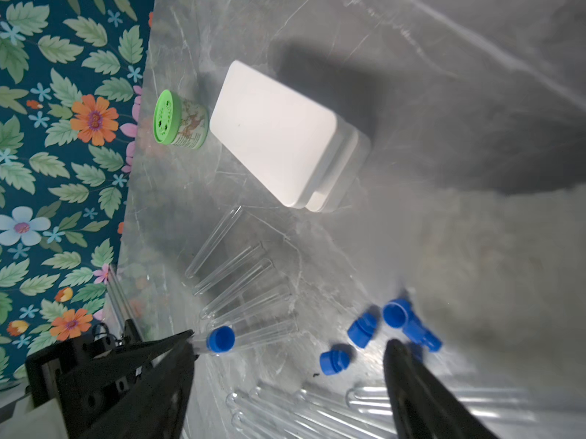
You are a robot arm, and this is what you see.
The camera sees the spot at pixel <281, 385> at a depth of 24 cm.
The z-distance from the camera to the spot at pixel <92, 251> is 63 cm.
The spot at pixel <377, 31> is at a depth of 19 cm.
The depth of the spot at pixel <319, 164> is 16 cm.
